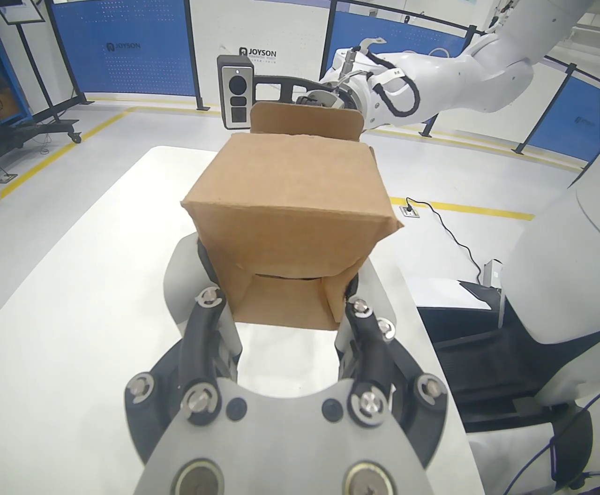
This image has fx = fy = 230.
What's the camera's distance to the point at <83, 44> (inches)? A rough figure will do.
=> approximately 87 inches
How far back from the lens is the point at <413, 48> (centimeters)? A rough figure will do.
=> approximately 223 centimeters
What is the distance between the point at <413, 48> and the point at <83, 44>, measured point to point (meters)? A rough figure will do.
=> approximately 3.66 meters
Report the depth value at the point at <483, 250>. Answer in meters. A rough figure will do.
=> approximately 1.44 meters
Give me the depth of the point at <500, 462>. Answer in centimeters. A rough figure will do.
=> approximately 39 centimeters
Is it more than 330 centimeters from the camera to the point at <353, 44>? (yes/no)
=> no
